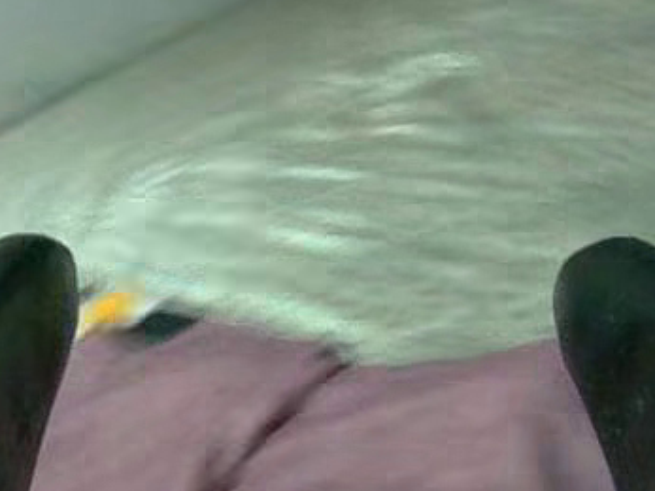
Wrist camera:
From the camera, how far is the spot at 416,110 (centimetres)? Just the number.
62.3
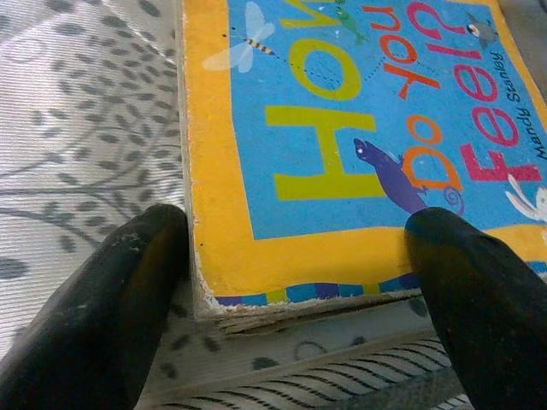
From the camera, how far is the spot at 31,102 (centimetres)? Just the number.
10.4
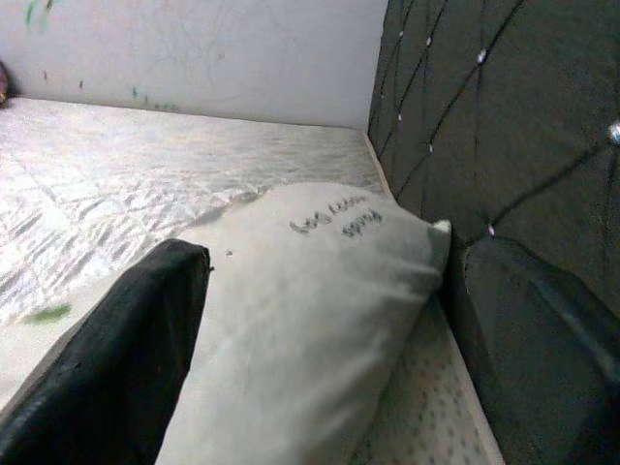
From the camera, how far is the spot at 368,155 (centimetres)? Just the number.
114.4
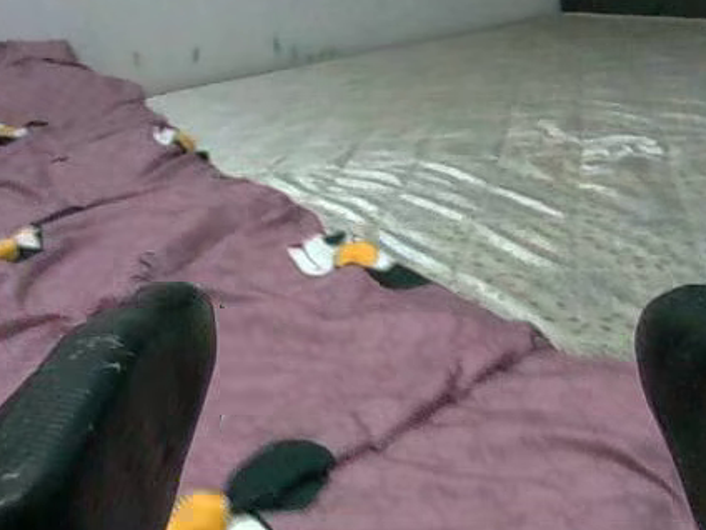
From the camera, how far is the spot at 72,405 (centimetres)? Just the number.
6.5
